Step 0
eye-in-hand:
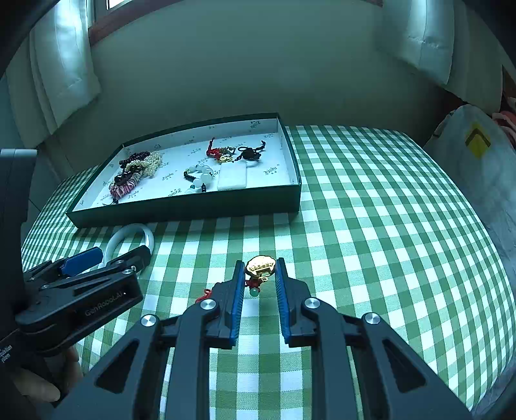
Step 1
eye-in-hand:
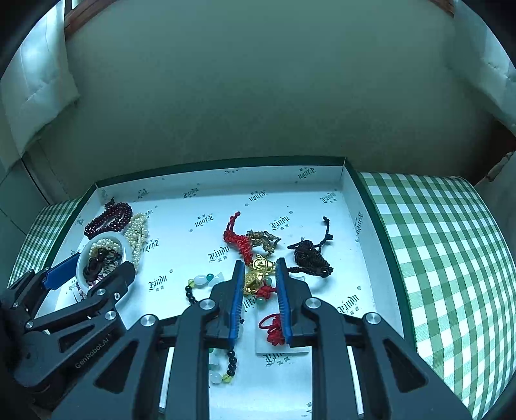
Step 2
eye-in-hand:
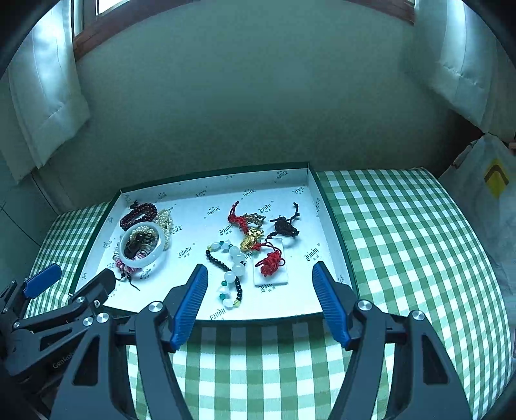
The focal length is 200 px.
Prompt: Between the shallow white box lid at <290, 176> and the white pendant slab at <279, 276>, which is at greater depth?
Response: shallow white box lid

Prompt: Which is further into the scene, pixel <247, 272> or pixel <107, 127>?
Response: pixel <107, 127>

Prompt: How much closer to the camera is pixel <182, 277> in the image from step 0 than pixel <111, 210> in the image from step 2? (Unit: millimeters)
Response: 109

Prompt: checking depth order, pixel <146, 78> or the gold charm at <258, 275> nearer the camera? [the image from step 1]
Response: gold charm at <258, 275>

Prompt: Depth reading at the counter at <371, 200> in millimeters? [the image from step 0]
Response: 201

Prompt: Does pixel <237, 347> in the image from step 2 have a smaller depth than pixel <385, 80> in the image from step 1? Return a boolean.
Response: true

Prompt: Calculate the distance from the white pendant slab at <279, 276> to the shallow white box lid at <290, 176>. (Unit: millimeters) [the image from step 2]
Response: 158

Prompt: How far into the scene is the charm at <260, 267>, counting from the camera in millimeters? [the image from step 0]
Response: 128

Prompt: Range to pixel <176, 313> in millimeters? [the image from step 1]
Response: 125

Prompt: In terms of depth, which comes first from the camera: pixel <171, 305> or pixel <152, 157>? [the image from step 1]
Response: pixel <171, 305>

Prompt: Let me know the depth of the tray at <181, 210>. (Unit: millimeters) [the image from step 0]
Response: 190

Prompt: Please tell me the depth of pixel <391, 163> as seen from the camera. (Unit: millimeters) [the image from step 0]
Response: 254

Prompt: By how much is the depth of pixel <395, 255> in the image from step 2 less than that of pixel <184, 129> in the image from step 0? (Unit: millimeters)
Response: 126

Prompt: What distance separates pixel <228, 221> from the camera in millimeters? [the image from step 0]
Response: 197

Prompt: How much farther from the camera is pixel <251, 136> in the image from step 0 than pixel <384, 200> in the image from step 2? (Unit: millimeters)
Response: 61

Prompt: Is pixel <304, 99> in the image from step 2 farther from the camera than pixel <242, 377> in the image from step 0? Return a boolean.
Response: true

